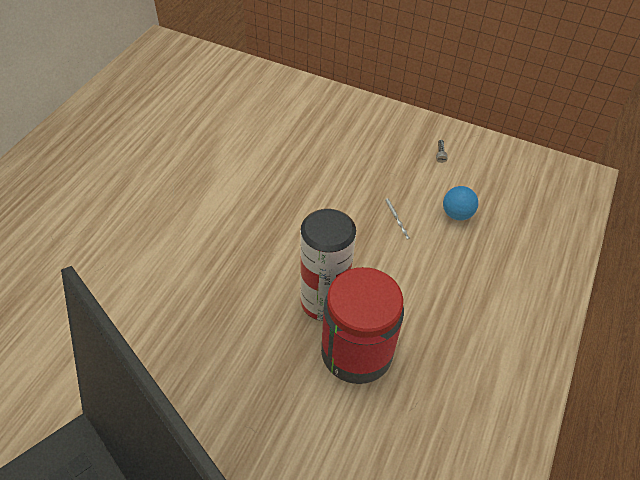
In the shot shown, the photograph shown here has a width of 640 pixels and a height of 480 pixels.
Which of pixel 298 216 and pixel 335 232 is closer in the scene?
pixel 335 232

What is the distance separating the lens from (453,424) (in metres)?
0.593

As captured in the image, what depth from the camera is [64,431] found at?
1.860 feet

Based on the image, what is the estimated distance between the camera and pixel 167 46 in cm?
96.4

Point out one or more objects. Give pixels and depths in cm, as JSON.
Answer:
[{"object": "can", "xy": [324, 255], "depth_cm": 56.2}]

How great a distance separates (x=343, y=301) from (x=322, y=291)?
0.065 meters

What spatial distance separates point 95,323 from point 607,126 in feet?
3.365

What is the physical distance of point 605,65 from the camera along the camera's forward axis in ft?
3.426

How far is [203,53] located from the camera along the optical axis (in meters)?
0.955

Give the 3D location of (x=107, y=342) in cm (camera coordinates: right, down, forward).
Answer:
(-14.6, 7.0, 41.4)

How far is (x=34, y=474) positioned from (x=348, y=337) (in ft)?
1.012

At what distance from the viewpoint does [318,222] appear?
0.573m

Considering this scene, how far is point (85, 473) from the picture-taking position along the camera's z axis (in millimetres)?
543

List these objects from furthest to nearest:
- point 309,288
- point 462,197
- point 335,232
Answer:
point 462,197 → point 309,288 → point 335,232

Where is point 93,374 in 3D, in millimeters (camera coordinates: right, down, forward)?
(-181, 108, 481)

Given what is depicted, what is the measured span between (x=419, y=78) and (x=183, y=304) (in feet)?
2.545

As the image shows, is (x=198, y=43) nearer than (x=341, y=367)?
No

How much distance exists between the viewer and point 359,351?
1.823ft
